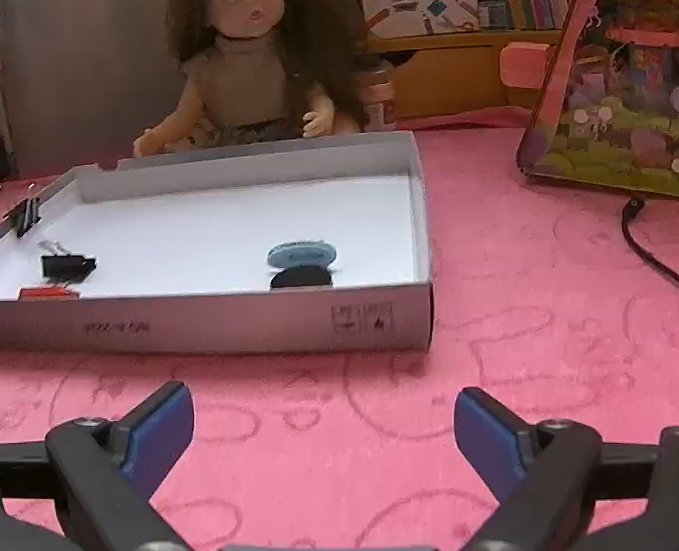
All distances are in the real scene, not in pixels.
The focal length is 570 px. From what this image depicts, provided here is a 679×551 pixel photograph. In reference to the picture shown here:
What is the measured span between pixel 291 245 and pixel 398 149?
157 millimetres

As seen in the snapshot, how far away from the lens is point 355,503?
18.9cm

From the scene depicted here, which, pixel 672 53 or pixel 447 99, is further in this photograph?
pixel 447 99

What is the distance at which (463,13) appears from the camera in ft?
1.72

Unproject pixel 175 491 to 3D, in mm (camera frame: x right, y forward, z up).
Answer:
(-62, 200, -82)

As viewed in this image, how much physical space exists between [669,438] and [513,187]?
1.137ft

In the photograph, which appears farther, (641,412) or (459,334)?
(459,334)

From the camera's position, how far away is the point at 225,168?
0.46 meters

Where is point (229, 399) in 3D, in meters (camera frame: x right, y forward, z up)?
(-0.048, 0.243, -0.055)

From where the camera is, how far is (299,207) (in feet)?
1.35

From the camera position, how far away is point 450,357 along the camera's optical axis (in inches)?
9.94

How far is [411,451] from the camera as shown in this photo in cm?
20.8

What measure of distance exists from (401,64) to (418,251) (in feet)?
0.98

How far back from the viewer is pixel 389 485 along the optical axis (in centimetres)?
19.5

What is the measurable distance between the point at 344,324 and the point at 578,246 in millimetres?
162

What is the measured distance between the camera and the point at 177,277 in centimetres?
34.1

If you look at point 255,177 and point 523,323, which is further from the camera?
point 255,177
